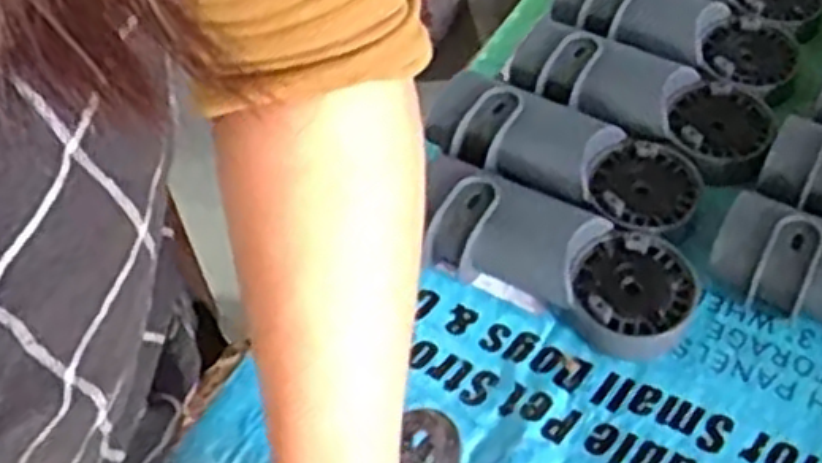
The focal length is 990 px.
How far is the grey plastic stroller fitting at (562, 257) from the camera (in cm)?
53.1
